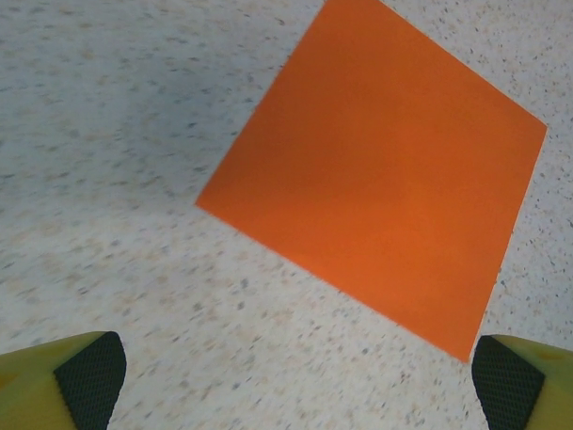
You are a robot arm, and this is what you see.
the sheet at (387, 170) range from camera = 23.1cm
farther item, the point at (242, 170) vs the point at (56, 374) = The point at (242, 170)
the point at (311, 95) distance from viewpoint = 22.7cm
